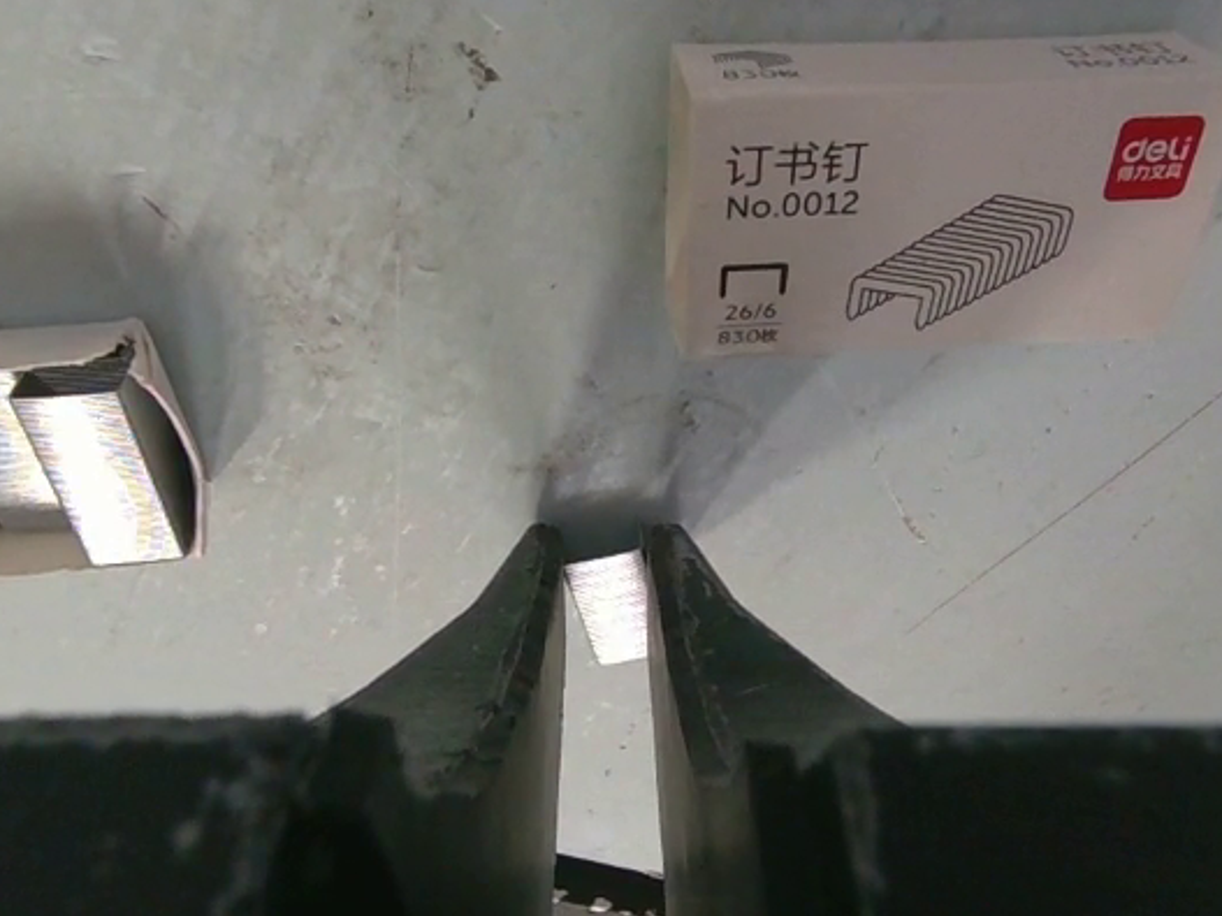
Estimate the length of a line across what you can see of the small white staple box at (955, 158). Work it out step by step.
Real span ≈ 3.1 cm
Opposite edges: (953, 42), (960, 346)
Span in the image = sqrt((960 - 953)^2 + (346 - 42)^2) = 304 px
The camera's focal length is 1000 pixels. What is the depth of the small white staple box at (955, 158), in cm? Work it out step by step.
Depth = focal length * real span / span in the image = 1000 * 3.1 / 304 = 10.2 cm
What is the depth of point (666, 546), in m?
0.129
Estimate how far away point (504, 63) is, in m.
0.103
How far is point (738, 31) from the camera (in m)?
0.102
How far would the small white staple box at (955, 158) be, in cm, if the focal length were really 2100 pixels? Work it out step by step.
Depth = focal length * real span / span in the image = 2100 * 3.1 / 304 = 21.4 cm
